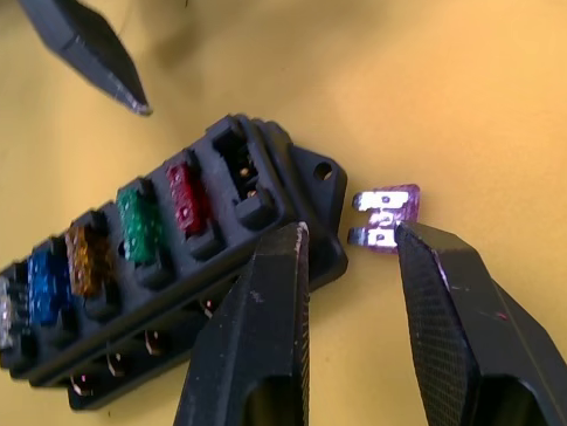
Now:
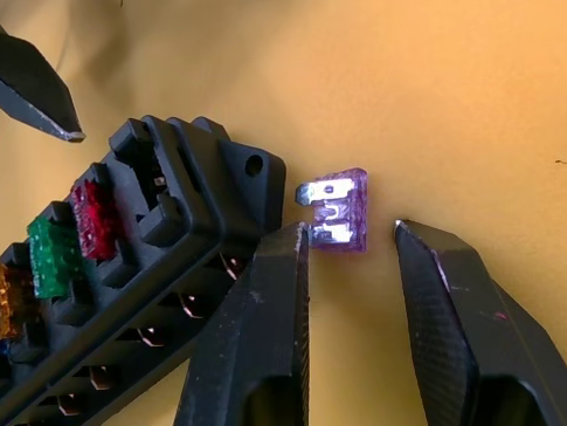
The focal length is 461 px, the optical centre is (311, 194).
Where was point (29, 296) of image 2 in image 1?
[100, 259]
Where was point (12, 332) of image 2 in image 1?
[90, 289]
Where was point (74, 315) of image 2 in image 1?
[154, 280]
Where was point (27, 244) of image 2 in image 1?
[104, 212]
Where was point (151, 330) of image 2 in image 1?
[208, 304]
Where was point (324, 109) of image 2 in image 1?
[387, 130]
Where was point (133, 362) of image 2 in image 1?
[184, 332]
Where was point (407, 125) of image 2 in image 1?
[462, 155]
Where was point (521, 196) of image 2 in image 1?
[557, 226]
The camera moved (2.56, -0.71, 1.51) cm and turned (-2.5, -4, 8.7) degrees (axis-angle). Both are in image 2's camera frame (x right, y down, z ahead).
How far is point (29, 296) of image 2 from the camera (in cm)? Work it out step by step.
Same point in image 1: (100, 259)
Lens distortion: small
Corrected for the turn = (100, 259) rotated by (2.5, 4, -8.7) degrees = (149, 265)
Parallax in x = 149 - 29 = 120 px
Pixels from centre = 149 - 311 = -162 px
Depth = (focal length * move right - pixels from centre * move ahead) / parallax = (461 * 2.56 - (-162) * 1.51) / 120 = (1180.16 - (-244.62)) / 120 = 1424.78 / 120 = 11.9 cm
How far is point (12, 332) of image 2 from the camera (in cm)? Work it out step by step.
Same point in image 1: (90, 289)
Lens distortion: small
Corrected for the turn = (90, 289) rotated by (2.5, 4, -8.7) degrees = (145, 294)
Parallax in x = 145 - 12 = 133 px
Pixels from centre = 145 - 311 = -166 px
Depth = (focal length * move right - pixels from centre * move ahead) / parallax = (461 * 2.56 - (-166) * 1.51) / 133 = (1180.16 - (-250.66)) / 133 = 1430.82 / 133 = 10.8 cm
